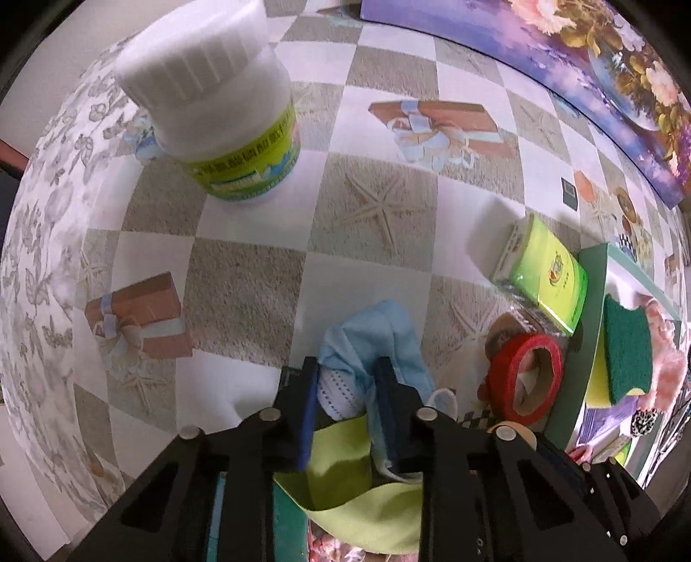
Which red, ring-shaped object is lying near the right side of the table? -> a roll of tape
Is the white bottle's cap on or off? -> on
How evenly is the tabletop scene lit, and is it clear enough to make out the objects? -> The light is soft and fairly even, and the objects are clear enough to make out.
Compute the depth of the spot at pixel 560,265 in camera coordinates. (in inches) Number only. -> 4.6
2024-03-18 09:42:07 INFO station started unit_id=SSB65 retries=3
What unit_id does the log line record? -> SSB65
